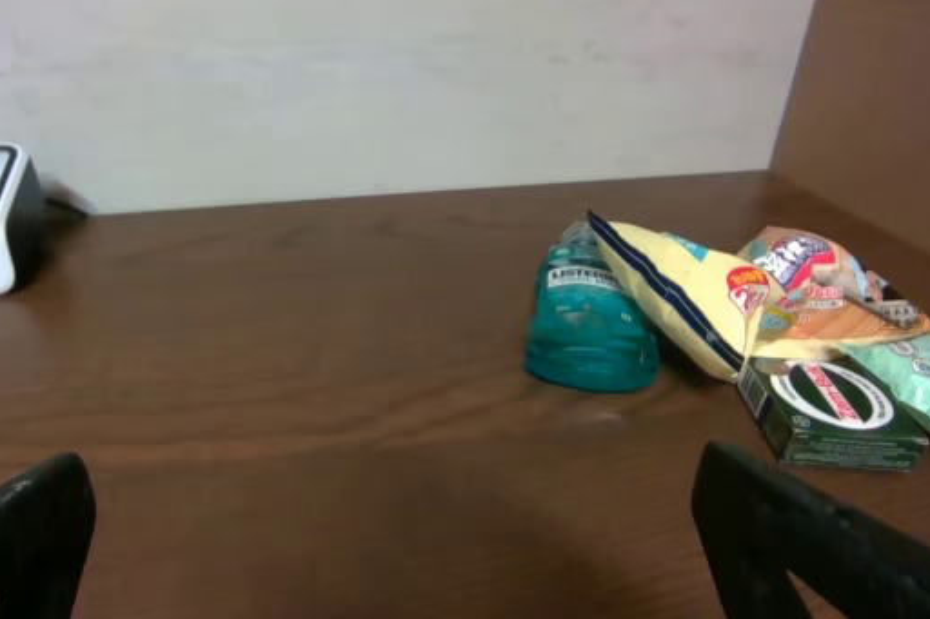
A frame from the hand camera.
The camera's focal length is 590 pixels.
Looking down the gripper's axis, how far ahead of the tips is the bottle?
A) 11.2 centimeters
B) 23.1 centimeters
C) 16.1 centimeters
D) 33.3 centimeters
B
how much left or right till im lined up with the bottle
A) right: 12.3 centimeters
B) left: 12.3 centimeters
A
